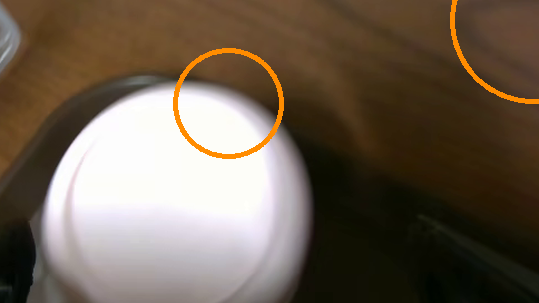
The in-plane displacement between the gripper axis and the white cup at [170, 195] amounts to 0in left and 1in up.
